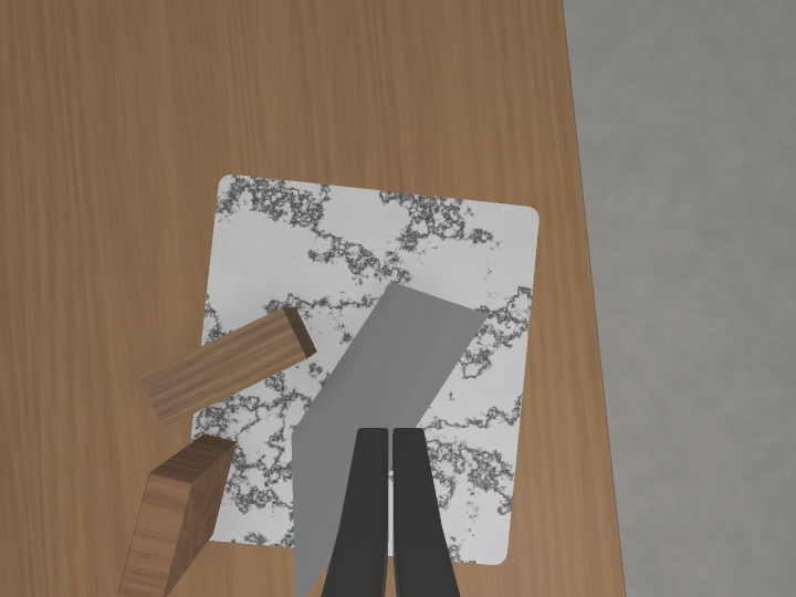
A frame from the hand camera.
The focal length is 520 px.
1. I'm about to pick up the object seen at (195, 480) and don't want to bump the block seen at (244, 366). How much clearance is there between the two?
about 20 millimeters
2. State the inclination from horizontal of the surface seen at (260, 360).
about 0 deg
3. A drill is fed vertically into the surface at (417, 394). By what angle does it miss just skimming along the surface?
about 12 deg
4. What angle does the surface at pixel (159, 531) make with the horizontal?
about 0 deg
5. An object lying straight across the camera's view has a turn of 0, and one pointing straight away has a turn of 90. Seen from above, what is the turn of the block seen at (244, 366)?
about 26 deg
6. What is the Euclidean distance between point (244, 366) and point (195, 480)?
about 81 millimeters
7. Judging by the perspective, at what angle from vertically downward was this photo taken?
about 2 deg
